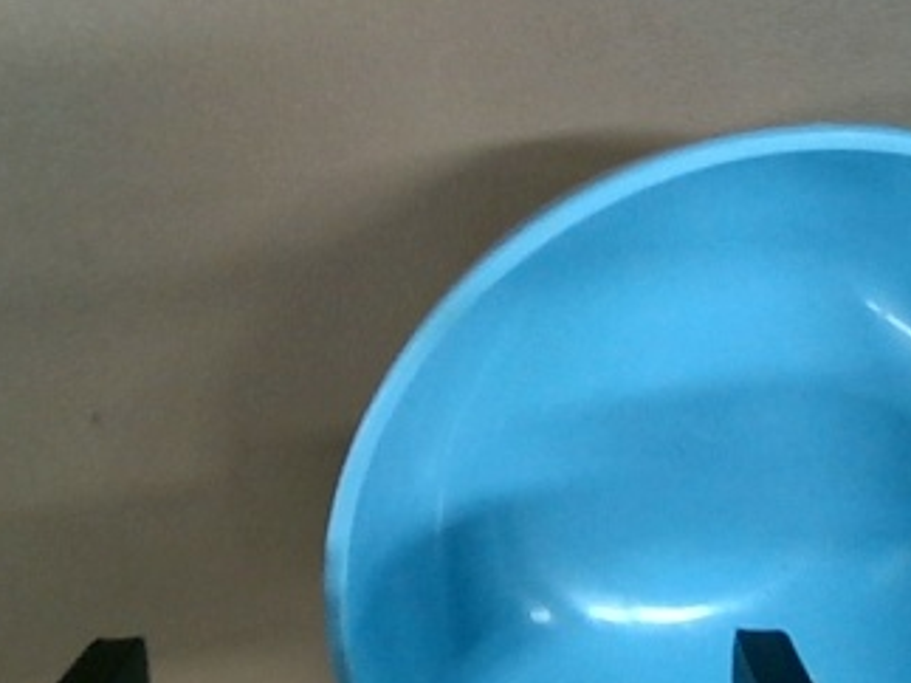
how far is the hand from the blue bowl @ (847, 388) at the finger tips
8.7 cm.
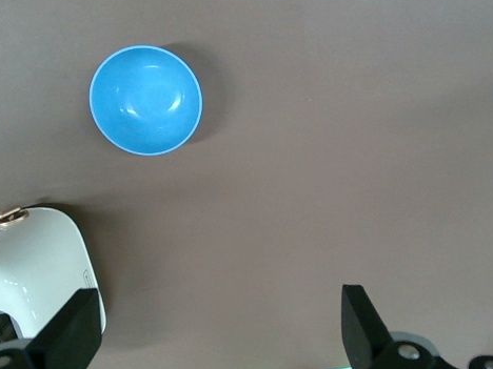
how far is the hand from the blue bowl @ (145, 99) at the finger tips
40.4 cm.
